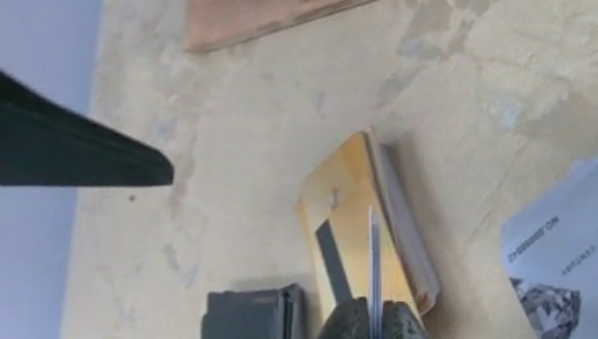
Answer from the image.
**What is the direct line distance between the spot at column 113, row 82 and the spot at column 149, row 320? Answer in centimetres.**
27.2 cm.

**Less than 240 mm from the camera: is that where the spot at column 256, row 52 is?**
No.

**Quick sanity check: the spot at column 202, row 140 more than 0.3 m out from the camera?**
Yes.

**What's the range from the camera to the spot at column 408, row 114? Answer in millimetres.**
336 mm.

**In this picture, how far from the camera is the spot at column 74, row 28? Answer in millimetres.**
843 mm.

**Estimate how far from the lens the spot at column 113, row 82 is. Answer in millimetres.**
746 mm.

